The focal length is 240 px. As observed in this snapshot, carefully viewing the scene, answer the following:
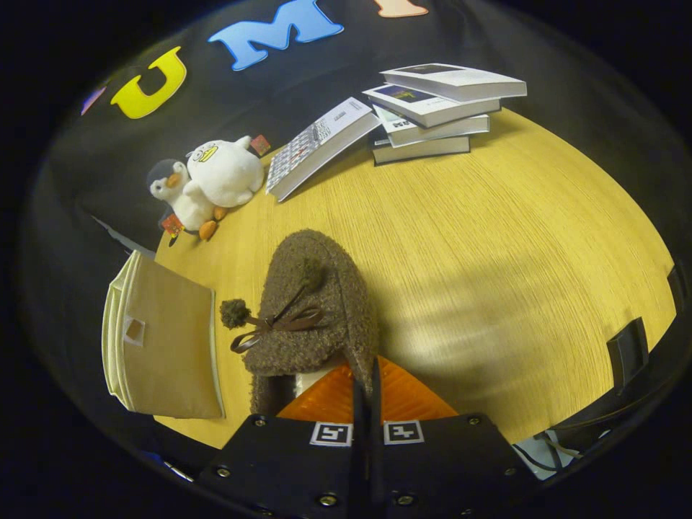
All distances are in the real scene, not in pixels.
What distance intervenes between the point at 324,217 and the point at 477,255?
23.1cm

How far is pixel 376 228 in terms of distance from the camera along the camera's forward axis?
1.021 feet

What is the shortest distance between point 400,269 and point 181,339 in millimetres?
335

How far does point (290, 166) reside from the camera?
38.3 cm

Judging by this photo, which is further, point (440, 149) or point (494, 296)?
point (440, 149)

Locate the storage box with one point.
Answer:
[163, 346]

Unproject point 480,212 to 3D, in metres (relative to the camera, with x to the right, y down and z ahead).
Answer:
(0.165, -0.070, 0.255)

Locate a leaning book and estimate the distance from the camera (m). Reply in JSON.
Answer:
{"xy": [316, 148], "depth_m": 0.349}

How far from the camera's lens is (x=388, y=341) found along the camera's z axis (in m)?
0.230

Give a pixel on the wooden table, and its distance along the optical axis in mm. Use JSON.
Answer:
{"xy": [512, 238], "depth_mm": 223}

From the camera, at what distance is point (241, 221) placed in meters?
0.463

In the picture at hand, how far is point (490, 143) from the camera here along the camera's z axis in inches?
11.52

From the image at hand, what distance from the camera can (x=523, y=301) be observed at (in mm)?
187

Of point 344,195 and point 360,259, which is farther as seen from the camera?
point 344,195

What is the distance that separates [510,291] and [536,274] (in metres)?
0.040

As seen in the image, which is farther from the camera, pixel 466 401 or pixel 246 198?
pixel 246 198

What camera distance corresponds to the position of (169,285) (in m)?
0.294

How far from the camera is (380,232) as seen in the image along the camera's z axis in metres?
0.306

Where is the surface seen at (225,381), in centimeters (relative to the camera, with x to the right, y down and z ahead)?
(-19.3, 21.2, 28.6)

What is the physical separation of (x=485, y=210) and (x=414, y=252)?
112mm
